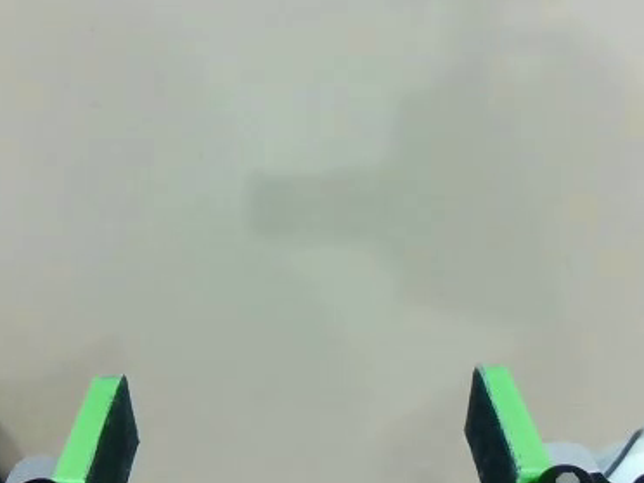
> From where this photo was taken, how far away is the spot at pixel (x=487, y=64), in cm? No need to be exact. Reply in plain English.
29cm.
> Between the spot at pixel (x=302, y=416) and the spot at pixel (x=624, y=64), which is nearer the lens? Reply in plain English.
The spot at pixel (x=624, y=64) is nearer.
> Please report the distance between the lens and the spot at pixel (x=411, y=156). [cm] No need to be exact. Reply in plain English.
That's 30cm.
> Say how far the spot at pixel (x=302, y=416) is from the spot at pixel (x=487, y=64). [cm] No need to be exact. Reply in plain English.
Best guess: 21cm.
> Could you estimate how far the spot at pixel (x=96, y=283) is from the camera, in cm? No need to be exact. Reply in plain English.
About 33cm from the camera.
> Distance of the spot at pixel (x=63, y=281) from the lens, in cm? No need to be exact. Reply in plain English.
The depth is 33cm.
> In the actual world, the spot at pixel (x=96, y=283) is how far from the spot at pixel (x=411, y=156), in cm? No need to be exact. Reply in plain English.
That's roughly 18cm.
> Work out how far the spot at pixel (x=19, y=225) is from the spot at pixel (x=63, y=281). [cm] No need to be exact. Reply in plain English.
The distance is about 4cm.
